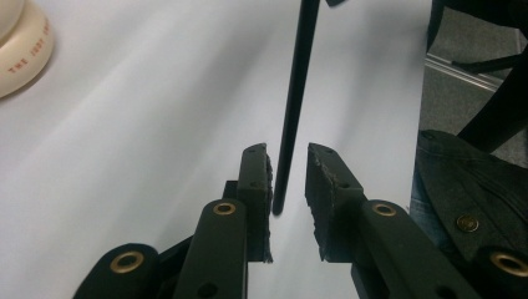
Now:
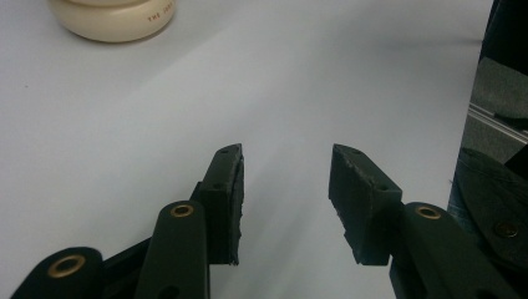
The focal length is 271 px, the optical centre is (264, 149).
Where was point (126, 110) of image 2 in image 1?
[4, 202]
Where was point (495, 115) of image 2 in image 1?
[452, 62]
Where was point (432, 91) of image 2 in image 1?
[379, 91]
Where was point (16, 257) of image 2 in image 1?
out of view
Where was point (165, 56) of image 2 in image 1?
[50, 111]
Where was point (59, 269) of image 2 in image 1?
on the gripper
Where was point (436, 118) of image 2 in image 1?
[386, 126]
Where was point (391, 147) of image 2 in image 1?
hidden
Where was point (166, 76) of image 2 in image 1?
[55, 140]
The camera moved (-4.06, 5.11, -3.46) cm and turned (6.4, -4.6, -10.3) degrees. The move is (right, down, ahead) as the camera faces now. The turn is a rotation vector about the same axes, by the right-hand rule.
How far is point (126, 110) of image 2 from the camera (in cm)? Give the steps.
In image 1: (4, 202)
Lens distortion: small
Without the rotation = (4, 202) rotated by (-6.4, 4.6, 10.3) degrees = (31, 186)
Disparity in x = 31 - 126 = -95 px
Pixels from centre = 31 - 264 = -233 px
Depth = (focal length · move right - pixels from centre · move ahead) / disparity = (271 · (-4.06) - (-233) · (-3.46)) / (-95) = (-1100.26 - 806.18) / (-95) = -1906.44 / (-95) = 20.1 cm
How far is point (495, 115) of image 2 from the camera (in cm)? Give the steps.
In image 1: (452, 62)
Lens distortion: small
Without the rotation = (452, 62) rotated by (-6.4, 4.6, 10.3) degrees = (492, 128)
Disparity in y = 128 - 115 = 13 px
Pixels from centre = 128 - 149 = -21 px
Depth = (focal length · move down - pixels from centre · move ahead) / disparity = (271 · 5.11 - (-21) · (-3.46)) / 13 = (1384.81 - 72.66) / 13 = 1312.15 / 13 = 100.9 cm
